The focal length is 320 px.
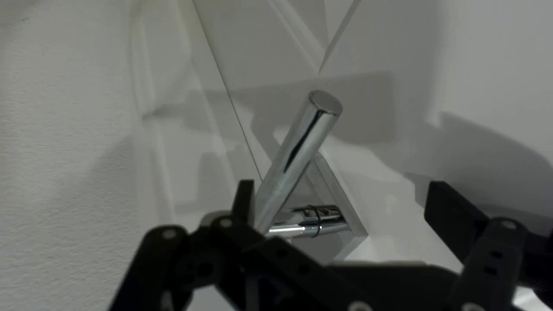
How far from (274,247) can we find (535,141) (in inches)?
4.82

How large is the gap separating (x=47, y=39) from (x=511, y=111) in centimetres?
69.9

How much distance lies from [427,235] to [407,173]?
0.04m

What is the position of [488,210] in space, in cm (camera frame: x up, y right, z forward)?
(-2.5, 9.8, 15.0)

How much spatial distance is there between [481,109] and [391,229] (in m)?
0.09

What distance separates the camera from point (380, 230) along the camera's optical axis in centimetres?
20.3

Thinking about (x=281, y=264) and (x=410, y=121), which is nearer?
(x=281, y=264)

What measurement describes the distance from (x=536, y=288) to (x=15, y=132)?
0.55m

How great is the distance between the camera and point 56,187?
1.288ft

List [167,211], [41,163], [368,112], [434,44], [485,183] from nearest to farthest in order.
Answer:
[485,183], [434,44], [368,112], [167,211], [41,163]

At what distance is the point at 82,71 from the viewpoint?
548 mm

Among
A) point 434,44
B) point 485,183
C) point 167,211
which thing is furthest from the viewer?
point 167,211

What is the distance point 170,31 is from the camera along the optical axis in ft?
1.60

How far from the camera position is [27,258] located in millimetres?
326

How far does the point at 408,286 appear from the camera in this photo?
0.09 meters

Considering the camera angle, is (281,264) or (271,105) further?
(271,105)

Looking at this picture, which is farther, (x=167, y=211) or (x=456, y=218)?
(x=167, y=211)

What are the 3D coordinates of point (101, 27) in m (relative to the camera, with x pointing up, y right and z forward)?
(0.267, -0.366, 0.653)

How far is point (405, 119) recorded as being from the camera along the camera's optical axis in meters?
0.19

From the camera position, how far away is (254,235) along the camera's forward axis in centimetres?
10.6

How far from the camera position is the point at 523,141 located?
0.456 feet

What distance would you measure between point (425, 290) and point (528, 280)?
2.35 inches

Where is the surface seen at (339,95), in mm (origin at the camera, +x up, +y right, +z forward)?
(47, 46, 245)
